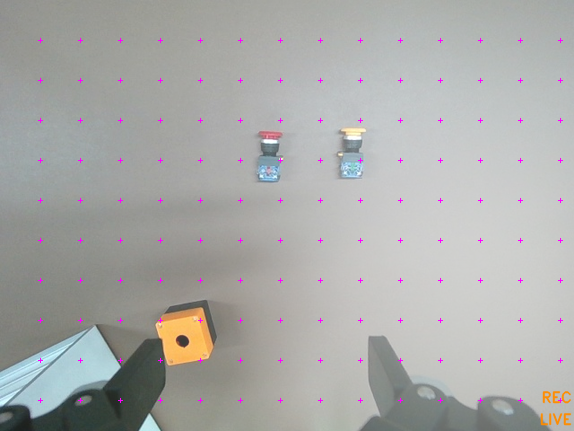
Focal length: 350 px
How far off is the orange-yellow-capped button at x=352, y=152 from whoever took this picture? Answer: 53.8 cm
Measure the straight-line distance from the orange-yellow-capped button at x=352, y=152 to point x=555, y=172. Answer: 34.0 cm
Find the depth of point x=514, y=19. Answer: 52.0 cm
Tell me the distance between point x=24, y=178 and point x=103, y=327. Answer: 29.1 cm
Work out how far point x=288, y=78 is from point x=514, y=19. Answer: 35.2 cm
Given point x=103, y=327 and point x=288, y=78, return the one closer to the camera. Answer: point x=288, y=78
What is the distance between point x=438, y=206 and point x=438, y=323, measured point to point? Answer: 21.1 cm
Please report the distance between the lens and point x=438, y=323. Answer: 61.4 cm
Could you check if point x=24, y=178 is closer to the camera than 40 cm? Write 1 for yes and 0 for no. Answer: 0
